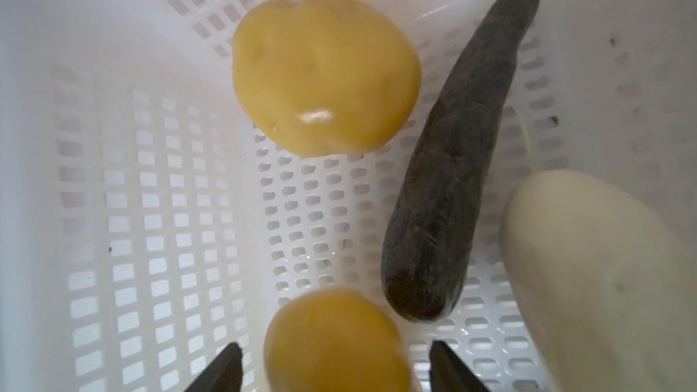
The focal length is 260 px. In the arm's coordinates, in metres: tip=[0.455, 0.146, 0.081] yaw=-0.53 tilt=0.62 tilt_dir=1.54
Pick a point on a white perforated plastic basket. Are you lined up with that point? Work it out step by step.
White perforated plastic basket: at (167, 227)
Going straight down, the gripper lands at: (333, 357)
Gap right in the image ≈ -0.089 m
Gap up in the image ≈ 0.044 m
Image right, in the arm's axes = (cos(yaw), sin(yaw)) = (cos(-0.53), sin(-0.53)) = (0.863, -0.506)
Image up, in the arm's axes = (-sin(yaw), cos(yaw)) = (0.506, 0.863)
Move = gap right · image right + gap up · image up = -0.089 · (0.863, -0.506) + 0.044 · (0.506, 0.863) = (-0.055, 0.083) m
New position = tip + move = (0.455, 0.146) + (-0.055, 0.083) = (0.400, 0.229) m
Length of the move = √((-0.055)² + 0.083²) = 0.100 m
Lined up (within 0.02 m)? 0.100 ≥ 0.02, so no
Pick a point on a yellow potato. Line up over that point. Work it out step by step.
Yellow potato: at (328, 65)
Going straight down, the gripper lands at: (333, 357)
Gap right in the image ≈ -0.005 m
Gap up in the image ≈ 0.107 m
Image right, in the arm's axes = (cos(yaw), sin(yaw)) = (cos(-0.53), sin(-0.53)) = (0.863, -0.506)
Image up, in the arm's axes = (-sin(yaw), cos(yaw)) = (0.506, 0.863)
Move = gap right · image right + gap up · image up = -0.005 · (0.863, -0.506) + 0.107 · (0.506, 0.863) = (0.050, 0.095) m
New position = tip + move = (0.455, 0.146) + (0.050, 0.095) = (0.505, 0.241) m
Length of the move = √(0.050² + 0.095²) = 0.107 m
Lined up before the move (within 0.02 m)? 0.107 ≥ 0.02, so no
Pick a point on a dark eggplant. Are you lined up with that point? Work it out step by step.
Dark eggplant: at (437, 209)
Going straight down, the gripper lands at: (333, 357)
Gap right in the image ≈ 0.037 m
Gap up in the image ≈ 0.052 m
Image right, in the arm's axes = (cos(yaw), sin(yaw)) = (cos(-0.53), sin(-0.53)) = (0.863, -0.506)
Image up, in the arm's axes = (-sin(yaw), cos(yaw)) = (0.506, 0.863)
Move = gap right · image right + gap up · image up = 0.037 · (0.863, -0.506) + 0.052 · (0.506, 0.863) = (0.058, 0.026) m
New position = tip + move = (0.455, 0.146) + (0.058, 0.026) = (0.513, 0.172) m
Length of the move = √(0.058² + 0.026²) = 0.064 m
Lined up (within 0.02 m)? 0.064 ≥ 0.02, so no
